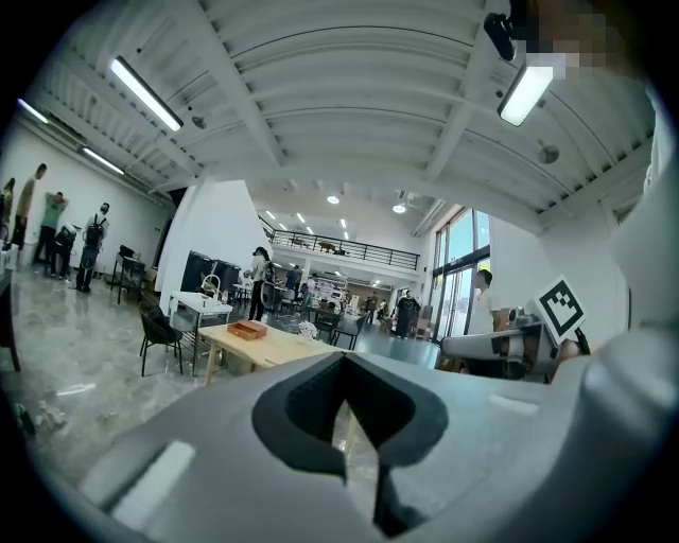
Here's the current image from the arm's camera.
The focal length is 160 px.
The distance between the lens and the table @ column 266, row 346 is 112 cm.
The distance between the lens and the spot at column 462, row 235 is 428 cm.
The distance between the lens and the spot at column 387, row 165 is 166 cm.
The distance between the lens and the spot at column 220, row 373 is 143 cm.
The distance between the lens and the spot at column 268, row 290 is 268 cm.
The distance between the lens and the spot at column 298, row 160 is 181 cm.
